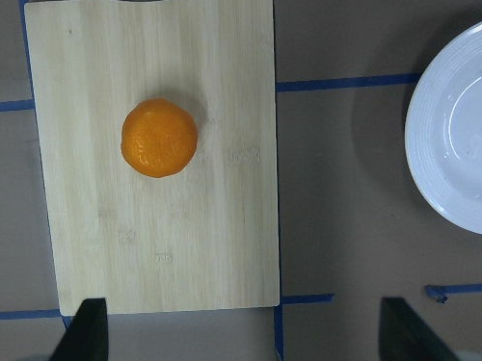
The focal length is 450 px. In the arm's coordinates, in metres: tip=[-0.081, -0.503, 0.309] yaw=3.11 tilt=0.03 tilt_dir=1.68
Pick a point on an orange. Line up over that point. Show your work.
Orange: at (159, 137)
Where the gripper would land: (217, 161)
Offset right in the image ≈ -0.052 m
Offset up in the image ≈ 0.035 m
Image right, in the arm's axes = (cos(yaw), sin(yaw)) = (cos(3.11), sin(3.11)) = (-1.000, 0.032)
Image up, in the arm's axes = (-sin(yaw), cos(yaw)) = (-0.032, -1.000)
Move = offset right · image right + offset up · image up = -0.052 · (-1.000, 0.032) + 0.035 · (-0.032, -1.000) = (0.051, -0.037) m
New position = tip + move = (-0.081, -0.503) + (0.051, -0.037) = (-0.030, -0.540) m
Length of the move = √(0.051² + (-0.037)²) = 0.063 m
Lined up before the move (within 0.02 m)? 0.063 ≥ 0.02, so no
